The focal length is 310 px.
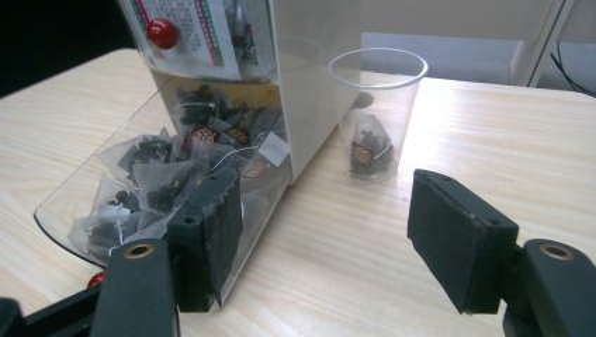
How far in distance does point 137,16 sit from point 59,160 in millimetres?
237

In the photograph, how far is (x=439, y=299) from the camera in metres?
0.184

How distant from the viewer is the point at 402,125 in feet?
0.748

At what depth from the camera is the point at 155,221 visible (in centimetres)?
17.6

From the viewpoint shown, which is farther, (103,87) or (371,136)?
(103,87)

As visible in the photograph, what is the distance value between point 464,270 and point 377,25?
1505 millimetres

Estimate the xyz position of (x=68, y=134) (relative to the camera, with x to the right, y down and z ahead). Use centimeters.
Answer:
(-29.0, -4.3, 38.4)

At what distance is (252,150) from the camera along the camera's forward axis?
0.222 meters

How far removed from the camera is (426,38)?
2107mm

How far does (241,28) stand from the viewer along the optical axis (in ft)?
0.569

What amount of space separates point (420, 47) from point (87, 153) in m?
2.123

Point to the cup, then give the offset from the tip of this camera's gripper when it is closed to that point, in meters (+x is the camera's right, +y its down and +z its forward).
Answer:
(376, 111), offset (0.046, -0.046, 0.099)

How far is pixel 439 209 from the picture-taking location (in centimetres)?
8.4

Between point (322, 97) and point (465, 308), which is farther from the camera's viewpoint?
point (322, 97)

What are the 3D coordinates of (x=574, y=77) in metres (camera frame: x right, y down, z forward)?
(1.380, -0.451, 1.515)

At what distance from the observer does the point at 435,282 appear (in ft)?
0.630

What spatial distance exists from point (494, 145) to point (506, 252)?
25.9 cm

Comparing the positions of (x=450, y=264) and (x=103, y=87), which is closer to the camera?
(x=450, y=264)
